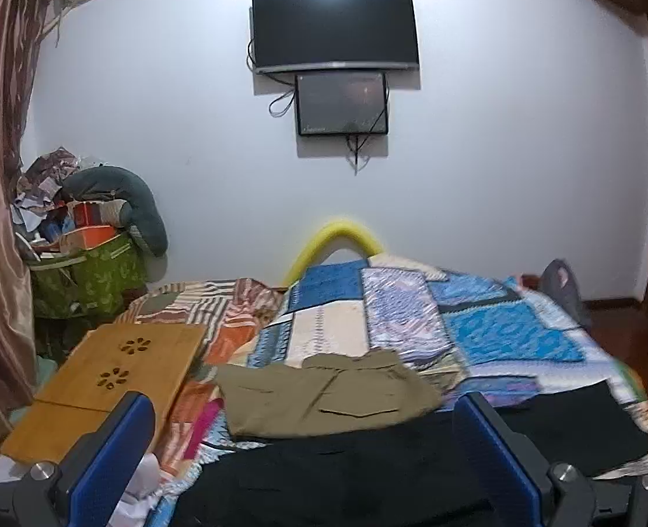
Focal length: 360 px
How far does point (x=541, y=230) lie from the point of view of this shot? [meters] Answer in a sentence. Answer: The range from the camera to point (x=541, y=230) is 1.68 m.
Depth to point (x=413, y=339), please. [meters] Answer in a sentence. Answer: Seen from the camera, point (x=413, y=339) lies at a depth of 0.70 m.
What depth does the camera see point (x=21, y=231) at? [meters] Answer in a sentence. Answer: The depth of point (x=21, y=231) is 1.22 m.
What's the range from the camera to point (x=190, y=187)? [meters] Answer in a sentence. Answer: In this image, the depth of point (x=190, y=187) is roughly 1.61 m.
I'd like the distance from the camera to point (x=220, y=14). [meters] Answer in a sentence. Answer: The distance between the lens and point (x=220, y=14) is 1.35 m.
